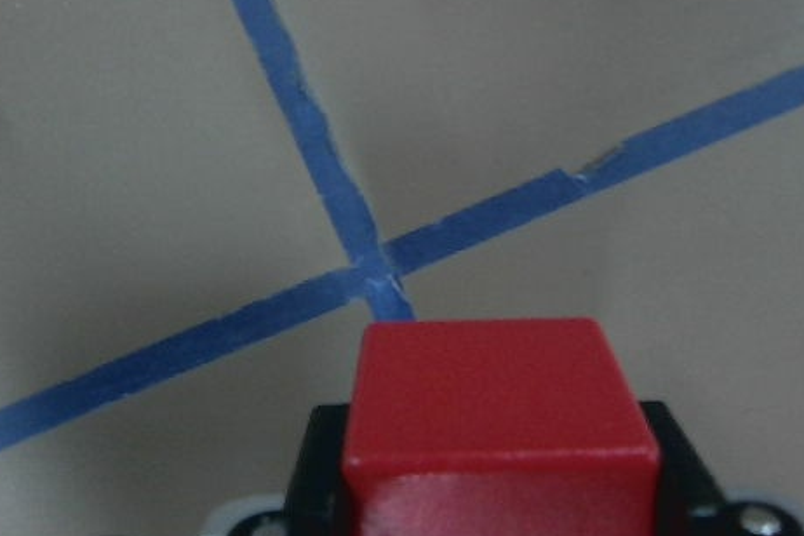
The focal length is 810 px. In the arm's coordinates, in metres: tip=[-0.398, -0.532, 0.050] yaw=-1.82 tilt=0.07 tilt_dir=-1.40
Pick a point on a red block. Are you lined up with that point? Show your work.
Red block: pixel (496, 434)
Going straight down, the gripper lands at: (486, 447)
Offset right in the image ≈ -0.002 m
Offset up in the image ≈ 0.014 m
Image right, in the arm's axes = (cos(yaw), sin(yaw)) = (cos(-1.82), sin(-1.82)) = (-0.247, -0.969)
Image up, in the arm's axes = (-sin(yaw), cos(yaw)) = (0.969, -0.247)
Move = offset right × image right + offset up × image up = -0.002 × (-0.247, -0.969) + 0.014 × (0.969, -0.247) = (0.014, -0.002) m
New position = tip + move = (-0.398, -0.532) + (0.014, -0.002) = (-0.384, -0.534) m
Length of the move = √(0.014² + (-0.002)²) = 0.014 m
Lined up (within 0.02 m)? 0.014 < 0.02, so yes
